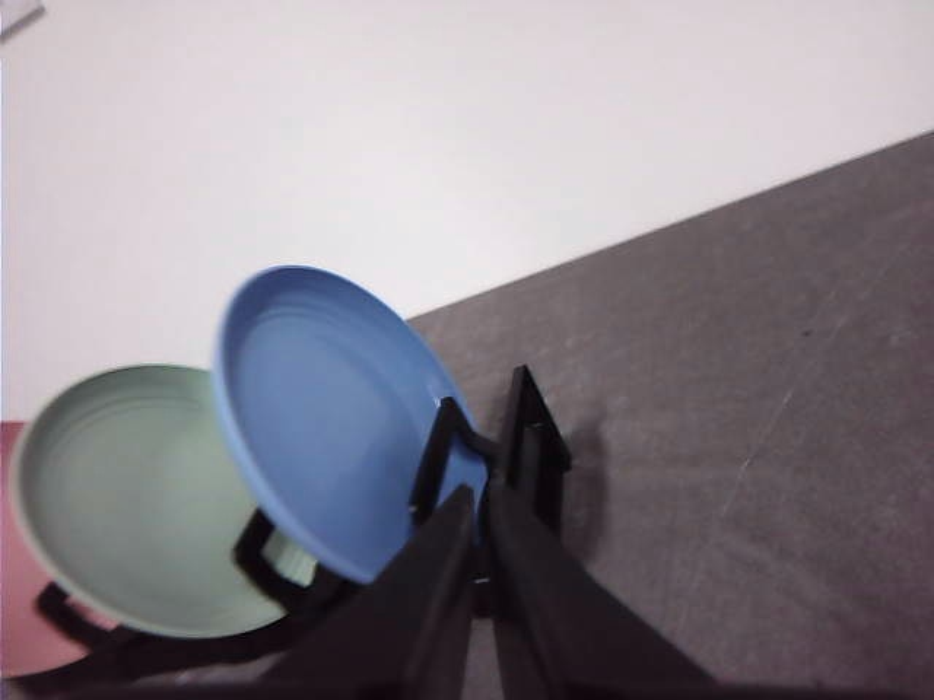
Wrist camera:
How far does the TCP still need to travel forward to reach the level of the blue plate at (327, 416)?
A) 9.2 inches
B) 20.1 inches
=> A) 9.2 inches
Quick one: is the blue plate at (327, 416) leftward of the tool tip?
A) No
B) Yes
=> B) Yes
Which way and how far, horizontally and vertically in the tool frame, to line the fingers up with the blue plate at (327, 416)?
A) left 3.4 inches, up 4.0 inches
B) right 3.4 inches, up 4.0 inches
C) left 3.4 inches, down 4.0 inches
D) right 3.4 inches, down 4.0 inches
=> C) left 3.4 inches, down 4.0 inches
